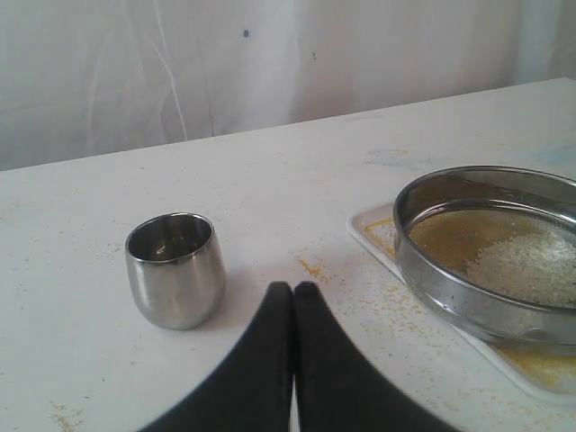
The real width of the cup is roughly 6.9 centimetres.
